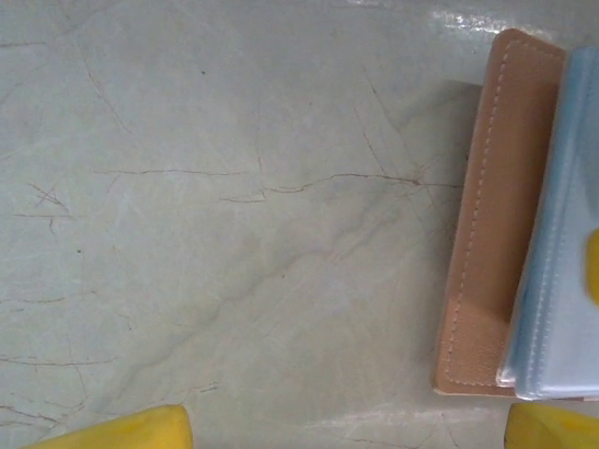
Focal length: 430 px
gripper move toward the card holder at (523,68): Right 50 millimeters, up 69 millimeters, forward 63 millimeters
